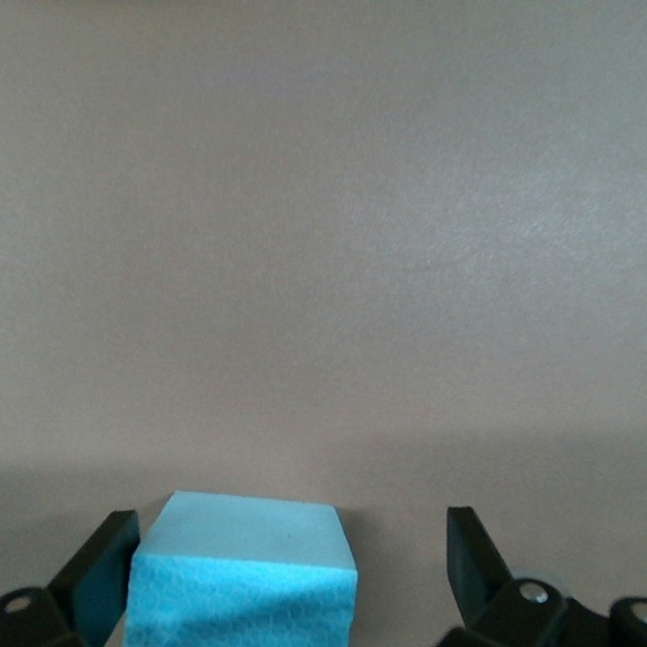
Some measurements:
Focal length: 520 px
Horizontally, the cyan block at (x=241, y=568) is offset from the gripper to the left.
